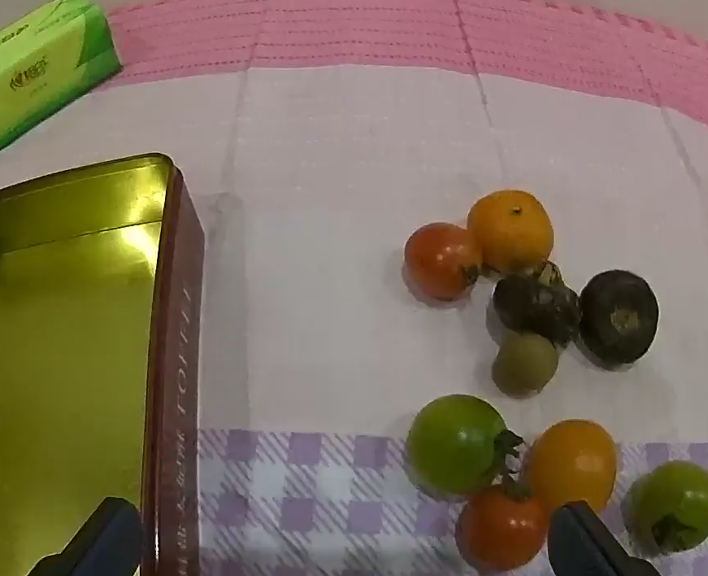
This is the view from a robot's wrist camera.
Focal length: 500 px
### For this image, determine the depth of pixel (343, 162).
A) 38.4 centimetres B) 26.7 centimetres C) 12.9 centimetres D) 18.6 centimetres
B

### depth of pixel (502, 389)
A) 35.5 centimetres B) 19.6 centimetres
B

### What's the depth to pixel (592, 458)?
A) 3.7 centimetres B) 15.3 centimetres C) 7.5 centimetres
B

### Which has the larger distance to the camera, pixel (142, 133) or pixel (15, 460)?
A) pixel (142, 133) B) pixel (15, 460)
A

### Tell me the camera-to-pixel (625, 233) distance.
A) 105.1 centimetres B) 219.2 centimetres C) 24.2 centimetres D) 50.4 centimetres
C

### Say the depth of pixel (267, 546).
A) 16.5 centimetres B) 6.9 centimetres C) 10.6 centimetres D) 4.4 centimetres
A

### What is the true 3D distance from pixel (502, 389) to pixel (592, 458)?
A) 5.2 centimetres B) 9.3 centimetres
A

